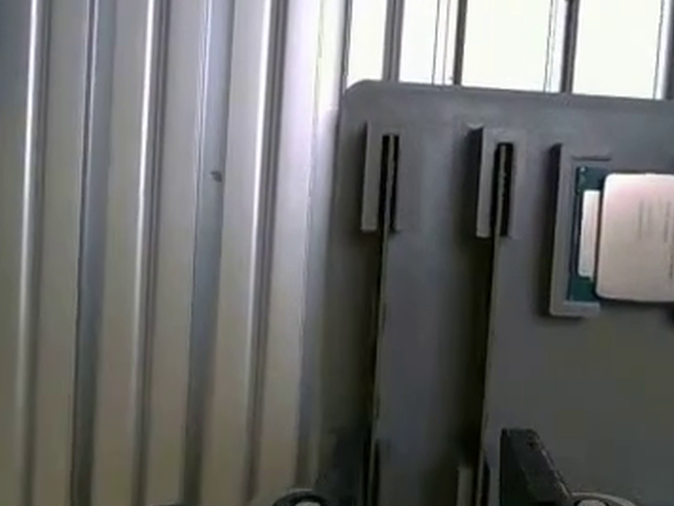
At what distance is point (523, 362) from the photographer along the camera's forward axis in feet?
0.849

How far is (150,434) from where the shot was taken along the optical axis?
27.0 centimetres

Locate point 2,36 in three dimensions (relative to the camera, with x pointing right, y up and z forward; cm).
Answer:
(-11.5, 7.4, 25.9)

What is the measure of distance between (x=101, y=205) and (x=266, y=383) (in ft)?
0.281

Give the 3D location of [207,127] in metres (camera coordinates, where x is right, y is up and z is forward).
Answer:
(-0.045, 0.044, 0.264)

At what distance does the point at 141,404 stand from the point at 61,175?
0.085 metres

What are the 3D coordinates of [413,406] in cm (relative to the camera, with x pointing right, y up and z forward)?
(2.7, -5.4, 26.1)

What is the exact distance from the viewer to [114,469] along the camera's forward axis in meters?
0.271

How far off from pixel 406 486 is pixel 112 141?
0.158 m

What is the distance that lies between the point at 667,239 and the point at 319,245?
118mm

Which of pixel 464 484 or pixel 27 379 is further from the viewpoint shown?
pixel 27 379

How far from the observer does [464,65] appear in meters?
0.257

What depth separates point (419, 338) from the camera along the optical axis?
259 mm

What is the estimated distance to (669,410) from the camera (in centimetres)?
26.0

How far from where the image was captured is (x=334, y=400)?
266mm

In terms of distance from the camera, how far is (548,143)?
0.826 ft

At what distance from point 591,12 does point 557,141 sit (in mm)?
48

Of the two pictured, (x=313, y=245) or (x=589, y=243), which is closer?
(x=589, y=243)

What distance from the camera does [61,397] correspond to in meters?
0.268

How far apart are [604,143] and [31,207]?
20.0 cm
